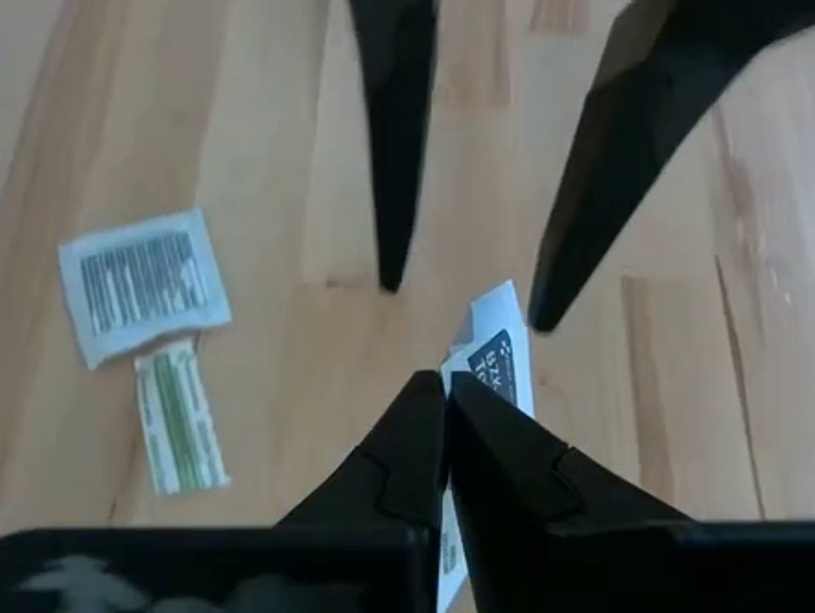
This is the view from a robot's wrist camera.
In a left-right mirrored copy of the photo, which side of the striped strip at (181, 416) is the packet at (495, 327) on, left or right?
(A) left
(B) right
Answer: A
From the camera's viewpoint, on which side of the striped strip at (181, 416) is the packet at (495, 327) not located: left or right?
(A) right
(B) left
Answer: B
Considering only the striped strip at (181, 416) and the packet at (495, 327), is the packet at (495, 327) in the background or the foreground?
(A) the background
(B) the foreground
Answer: B
